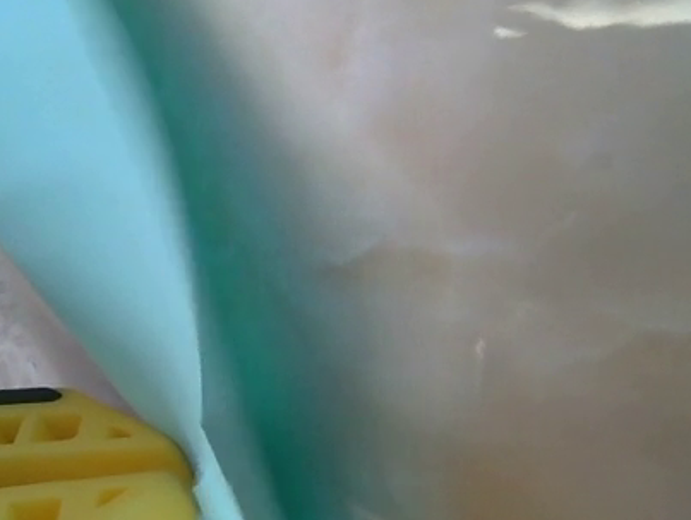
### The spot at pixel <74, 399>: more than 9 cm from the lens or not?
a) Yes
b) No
a

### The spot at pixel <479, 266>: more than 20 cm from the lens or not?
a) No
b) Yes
a

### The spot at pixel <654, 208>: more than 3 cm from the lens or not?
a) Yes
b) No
a

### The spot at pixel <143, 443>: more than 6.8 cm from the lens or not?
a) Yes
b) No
a

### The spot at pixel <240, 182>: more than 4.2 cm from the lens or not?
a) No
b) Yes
b

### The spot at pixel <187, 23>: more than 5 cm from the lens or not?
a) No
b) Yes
b

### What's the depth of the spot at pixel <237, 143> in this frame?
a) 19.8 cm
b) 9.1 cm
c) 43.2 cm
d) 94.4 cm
b

